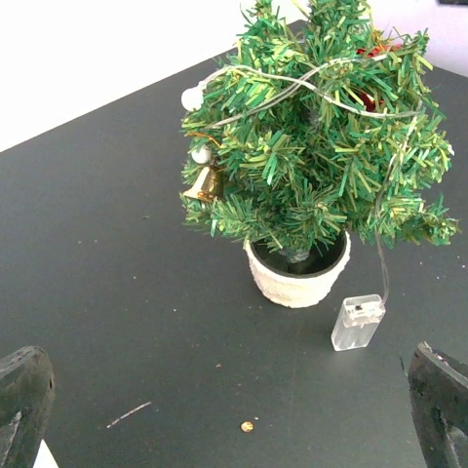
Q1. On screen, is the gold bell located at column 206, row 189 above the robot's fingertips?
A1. Yes.

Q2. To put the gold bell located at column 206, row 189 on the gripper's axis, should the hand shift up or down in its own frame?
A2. Move the gripper down.

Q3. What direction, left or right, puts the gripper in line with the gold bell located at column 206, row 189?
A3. From what I can see, left.

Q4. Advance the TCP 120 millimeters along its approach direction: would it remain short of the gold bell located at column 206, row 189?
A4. yes

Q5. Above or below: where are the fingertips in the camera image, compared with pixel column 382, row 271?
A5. In the camera image, the fingertips are below pixel column 382, row 271.

